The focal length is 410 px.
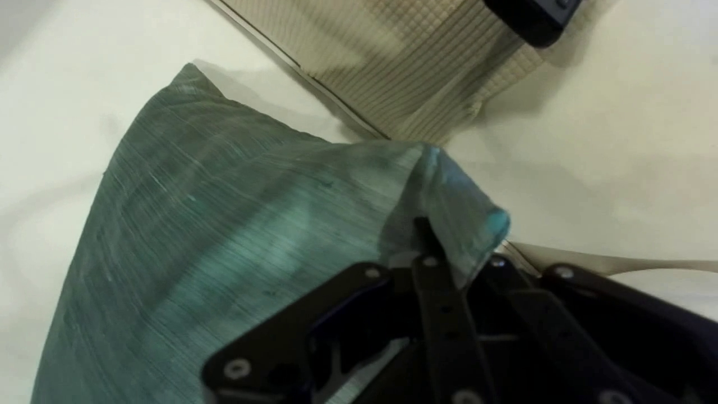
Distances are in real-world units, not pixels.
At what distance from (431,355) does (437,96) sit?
0.299 m

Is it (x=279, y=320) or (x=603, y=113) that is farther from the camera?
(x=603, y=113)

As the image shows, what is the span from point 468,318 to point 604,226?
356 millimetres

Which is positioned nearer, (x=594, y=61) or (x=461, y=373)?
(x=461, y=373)

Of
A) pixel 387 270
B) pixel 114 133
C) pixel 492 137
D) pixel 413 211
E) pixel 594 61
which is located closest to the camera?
pixel 387 270

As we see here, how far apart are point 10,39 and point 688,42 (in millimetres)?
568

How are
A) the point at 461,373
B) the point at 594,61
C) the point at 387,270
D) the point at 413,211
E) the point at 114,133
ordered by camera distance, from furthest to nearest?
the point at 114,133 > the point at 594,61 > the point at 413,211 > the point at 387,270 > the point at 461,373

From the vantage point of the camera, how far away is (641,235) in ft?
1.217

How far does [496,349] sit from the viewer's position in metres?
0.092

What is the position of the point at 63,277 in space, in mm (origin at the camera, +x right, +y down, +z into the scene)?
(-301, 75, 416)

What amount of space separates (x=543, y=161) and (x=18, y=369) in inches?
21.69

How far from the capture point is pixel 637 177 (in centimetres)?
33.7

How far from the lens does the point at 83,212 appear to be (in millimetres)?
412

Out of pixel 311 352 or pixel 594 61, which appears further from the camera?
pixel 594 61

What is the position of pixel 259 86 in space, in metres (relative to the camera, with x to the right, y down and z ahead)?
(-0.108, -0.124, 0.437)

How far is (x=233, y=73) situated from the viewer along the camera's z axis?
429mm

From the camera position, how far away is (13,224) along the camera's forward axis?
0.402 m

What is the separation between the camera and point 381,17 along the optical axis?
0.317m

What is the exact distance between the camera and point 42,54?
1.288ft

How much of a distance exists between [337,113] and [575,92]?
243mm

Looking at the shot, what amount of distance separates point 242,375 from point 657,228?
395 millimetres

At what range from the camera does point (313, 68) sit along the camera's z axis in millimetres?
424

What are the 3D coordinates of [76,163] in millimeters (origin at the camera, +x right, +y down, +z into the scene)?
(-281, -39, 406)
